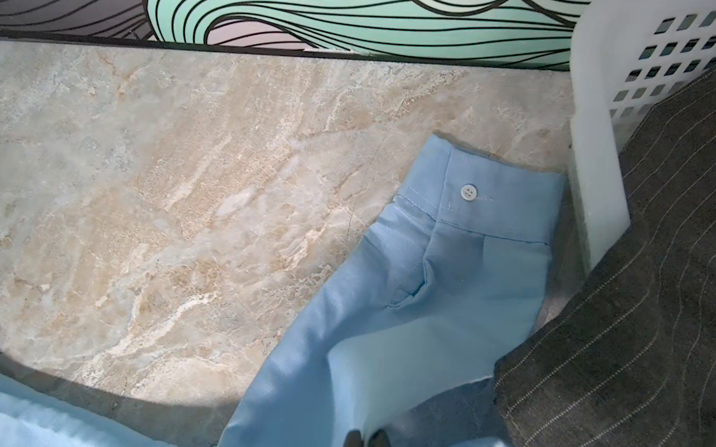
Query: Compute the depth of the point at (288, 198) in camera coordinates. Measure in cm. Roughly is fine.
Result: 28 cm
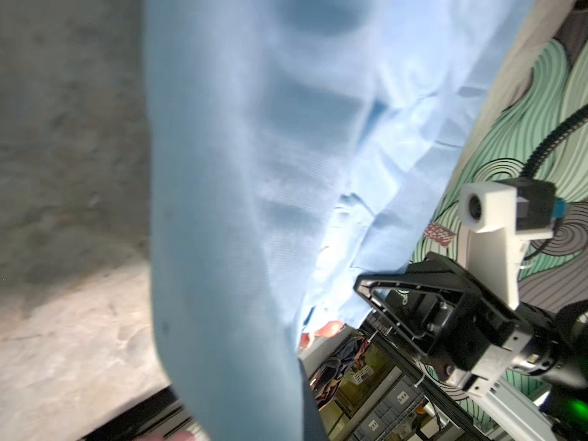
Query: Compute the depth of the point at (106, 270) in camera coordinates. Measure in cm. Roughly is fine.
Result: 8 cm
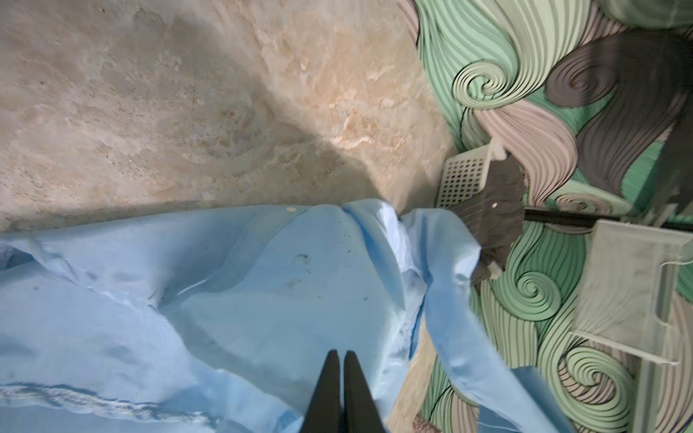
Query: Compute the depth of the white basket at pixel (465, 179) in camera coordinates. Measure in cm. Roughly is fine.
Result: 52 cm
